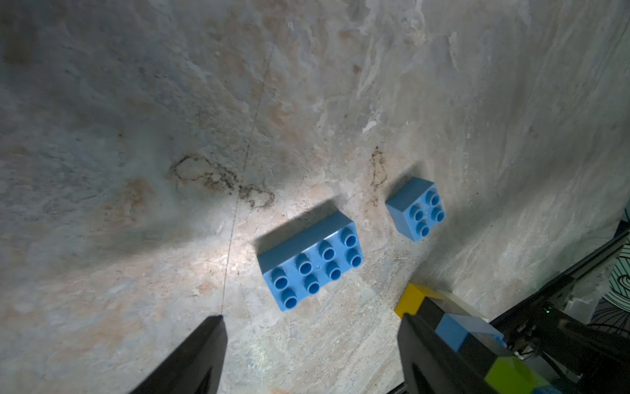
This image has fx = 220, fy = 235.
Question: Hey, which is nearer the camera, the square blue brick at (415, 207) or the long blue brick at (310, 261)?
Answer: The long blue brick

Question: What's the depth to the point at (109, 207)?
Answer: About 10.4 cm

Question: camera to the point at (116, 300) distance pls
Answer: About 11.7 cm

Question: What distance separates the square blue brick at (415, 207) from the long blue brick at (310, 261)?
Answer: About 8.2 cm

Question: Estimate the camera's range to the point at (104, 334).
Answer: About 12.0 cm

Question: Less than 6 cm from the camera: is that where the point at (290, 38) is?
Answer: No

